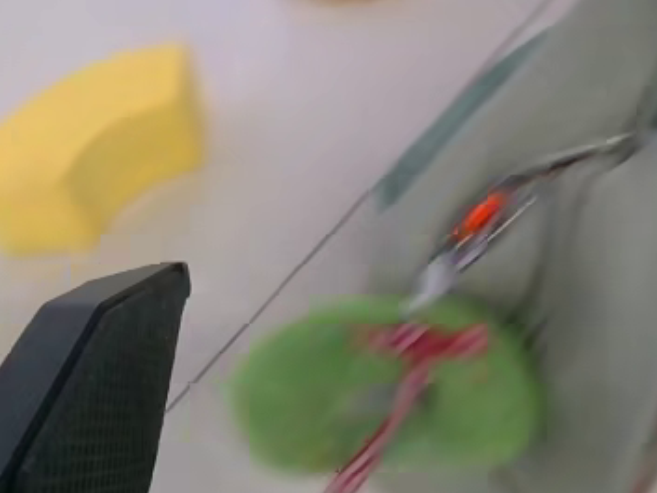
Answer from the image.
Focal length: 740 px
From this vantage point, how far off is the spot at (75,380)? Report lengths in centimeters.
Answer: 6.9 cm or so.
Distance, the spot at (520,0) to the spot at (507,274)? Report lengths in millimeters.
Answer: Around 343 mm.
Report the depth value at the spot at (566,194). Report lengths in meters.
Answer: About 0.176 m from the camera.
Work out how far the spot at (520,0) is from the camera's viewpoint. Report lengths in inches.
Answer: 18.4 in, roughly.
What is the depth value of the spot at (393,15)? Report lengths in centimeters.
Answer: It's 46.4 cm away.
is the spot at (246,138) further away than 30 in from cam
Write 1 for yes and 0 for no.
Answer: 0
